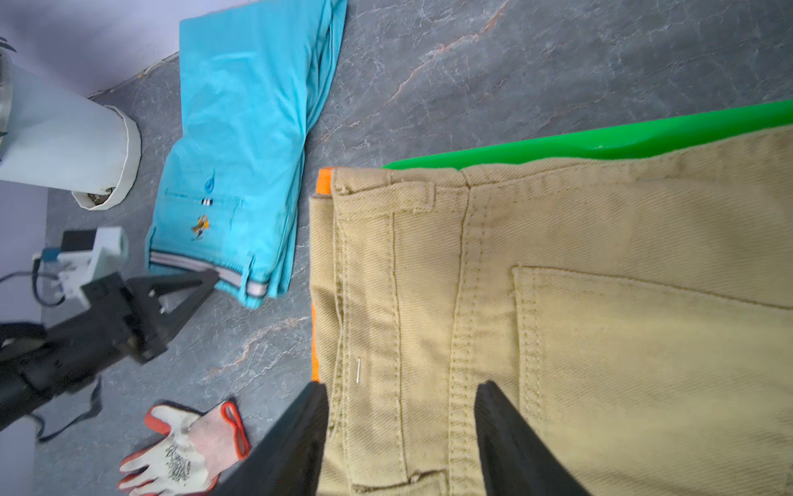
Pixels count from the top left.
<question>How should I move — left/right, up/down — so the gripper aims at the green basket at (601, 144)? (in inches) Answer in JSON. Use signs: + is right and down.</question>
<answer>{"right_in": 4.5, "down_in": -2.5}</answer>
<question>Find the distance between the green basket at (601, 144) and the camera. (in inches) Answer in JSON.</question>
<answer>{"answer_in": 6.2}</answer>
